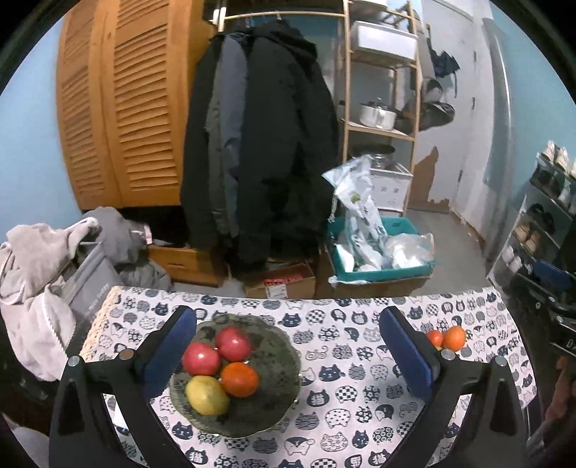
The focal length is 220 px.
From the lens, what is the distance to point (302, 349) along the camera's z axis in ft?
1.298

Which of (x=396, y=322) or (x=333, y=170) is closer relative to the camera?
(x=396, y=322)

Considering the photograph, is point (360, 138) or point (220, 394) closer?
point (220, 394)

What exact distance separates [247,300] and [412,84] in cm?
110.9

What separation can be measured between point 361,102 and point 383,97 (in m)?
0.123

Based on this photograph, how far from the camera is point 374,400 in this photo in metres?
0.302

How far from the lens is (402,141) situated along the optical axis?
945 mm

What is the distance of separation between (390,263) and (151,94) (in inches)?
37.05

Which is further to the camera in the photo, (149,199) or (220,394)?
(149,199)

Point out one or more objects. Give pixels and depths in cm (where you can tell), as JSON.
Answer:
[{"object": "teal bin", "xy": [381, 273], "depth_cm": 59.6}, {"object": "cardboard box", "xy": [284, 284], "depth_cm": 81.1}, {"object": "shoe rack", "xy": [540, 230]}, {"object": "dark patterned plate", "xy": [273, 396], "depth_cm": 32.6}, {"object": "yellow lemon", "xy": [207, 394], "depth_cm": 27.5}, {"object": "cat-print tablecloth", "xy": [360, 396], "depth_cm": 30.2}]

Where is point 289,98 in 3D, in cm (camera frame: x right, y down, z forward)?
(0.9, -39.1, 50.5)

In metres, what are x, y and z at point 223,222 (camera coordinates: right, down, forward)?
(-0.193, -0.064, 0.656)

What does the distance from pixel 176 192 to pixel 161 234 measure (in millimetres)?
349

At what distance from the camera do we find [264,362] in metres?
0.380

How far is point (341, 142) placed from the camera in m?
0.768

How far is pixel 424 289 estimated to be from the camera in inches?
39.20

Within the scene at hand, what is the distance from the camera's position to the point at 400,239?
2.100ft

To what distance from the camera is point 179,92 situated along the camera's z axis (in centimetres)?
48.9
